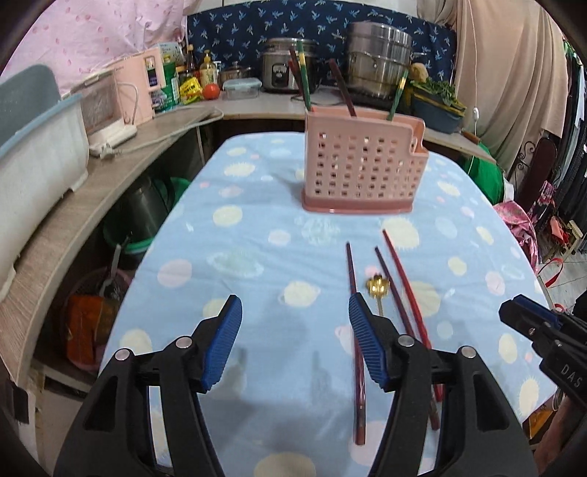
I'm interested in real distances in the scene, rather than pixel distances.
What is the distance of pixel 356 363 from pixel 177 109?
0.795m

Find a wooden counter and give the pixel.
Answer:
(74, 204)

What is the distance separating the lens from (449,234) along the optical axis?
30.6 cm

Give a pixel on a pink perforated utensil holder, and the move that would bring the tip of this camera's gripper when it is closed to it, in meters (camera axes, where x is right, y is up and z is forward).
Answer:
(362, 165), offset (0.090, 0.131, 0.149)

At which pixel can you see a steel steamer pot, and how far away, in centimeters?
(377, 58), 57.8 centimeters

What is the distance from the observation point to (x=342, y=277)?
0.256 metres

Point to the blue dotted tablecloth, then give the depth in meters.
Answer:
[256, 239], 0.295 meters

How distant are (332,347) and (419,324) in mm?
102

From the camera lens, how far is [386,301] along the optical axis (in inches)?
9.18

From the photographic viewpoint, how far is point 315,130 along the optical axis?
0.251m

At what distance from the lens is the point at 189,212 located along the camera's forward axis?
12.99 inches

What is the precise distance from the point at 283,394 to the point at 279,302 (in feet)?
0.323

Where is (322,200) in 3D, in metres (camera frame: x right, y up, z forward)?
(0.041, 0.054, 0.324)

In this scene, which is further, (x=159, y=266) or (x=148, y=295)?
(x=159, y=266)

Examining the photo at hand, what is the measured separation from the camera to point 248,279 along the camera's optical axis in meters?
0.251

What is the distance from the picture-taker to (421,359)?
0.200 ft

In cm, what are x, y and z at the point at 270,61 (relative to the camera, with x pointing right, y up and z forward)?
(-9.5, 71.1, 70.0)

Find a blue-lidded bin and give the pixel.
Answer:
(32,146)

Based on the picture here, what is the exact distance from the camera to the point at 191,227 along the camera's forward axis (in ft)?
1.006

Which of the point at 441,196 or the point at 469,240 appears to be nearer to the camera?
the point at 469,240

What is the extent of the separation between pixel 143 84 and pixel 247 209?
0.587 m

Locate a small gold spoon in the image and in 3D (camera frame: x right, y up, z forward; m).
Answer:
[377,287], at (0.093, -0.056, 0.237)

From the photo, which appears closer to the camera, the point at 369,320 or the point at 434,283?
the point at 369,320
